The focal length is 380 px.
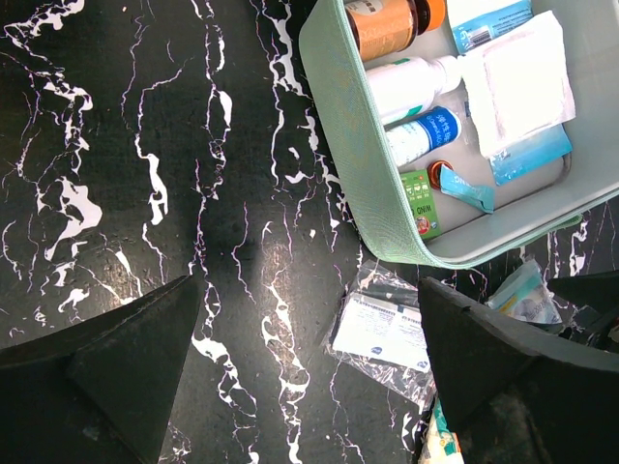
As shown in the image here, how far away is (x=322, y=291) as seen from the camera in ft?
1.047

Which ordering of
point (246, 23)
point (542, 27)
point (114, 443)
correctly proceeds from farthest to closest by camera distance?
point (542, 27)
point (246, 23)
point (114, 443)

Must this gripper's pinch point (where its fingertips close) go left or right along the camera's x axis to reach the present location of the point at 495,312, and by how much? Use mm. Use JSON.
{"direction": "right", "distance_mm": 53}

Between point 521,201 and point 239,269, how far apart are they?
273 mm

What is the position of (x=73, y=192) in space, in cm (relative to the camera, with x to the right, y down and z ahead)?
(-16.8, -3.0, 26.3)

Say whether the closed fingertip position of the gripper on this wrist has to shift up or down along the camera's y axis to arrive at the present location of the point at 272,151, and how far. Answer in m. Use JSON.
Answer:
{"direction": "up", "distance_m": 0.087}

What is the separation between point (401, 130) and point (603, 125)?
203mm

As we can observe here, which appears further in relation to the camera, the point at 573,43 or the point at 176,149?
the point at 573,43

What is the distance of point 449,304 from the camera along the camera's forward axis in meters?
0.116

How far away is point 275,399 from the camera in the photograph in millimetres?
308

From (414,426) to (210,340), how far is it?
0.206 metres

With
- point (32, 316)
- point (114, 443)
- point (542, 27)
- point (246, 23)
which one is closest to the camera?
point (114, 443)

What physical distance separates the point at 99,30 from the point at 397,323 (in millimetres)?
325

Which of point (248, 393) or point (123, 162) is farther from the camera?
point (248, 393)

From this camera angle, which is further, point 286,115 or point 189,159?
point 286,115

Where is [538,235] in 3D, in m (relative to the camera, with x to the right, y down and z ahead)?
(0.173, 0.000, 0.284)

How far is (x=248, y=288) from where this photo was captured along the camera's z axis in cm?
30.1

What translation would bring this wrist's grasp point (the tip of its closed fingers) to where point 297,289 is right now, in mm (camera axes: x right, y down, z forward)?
(-9, 25, 163)

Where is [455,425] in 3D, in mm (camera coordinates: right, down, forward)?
(43, 57, 111)

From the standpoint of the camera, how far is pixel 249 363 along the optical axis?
30.2 cm

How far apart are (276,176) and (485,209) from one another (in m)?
0.197

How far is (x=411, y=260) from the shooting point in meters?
0.277

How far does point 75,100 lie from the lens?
263 mm

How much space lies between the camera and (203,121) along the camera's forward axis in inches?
11.38

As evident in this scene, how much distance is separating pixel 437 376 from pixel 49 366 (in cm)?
11.0

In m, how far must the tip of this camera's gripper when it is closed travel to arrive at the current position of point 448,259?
0.145

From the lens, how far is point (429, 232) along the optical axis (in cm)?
31.9
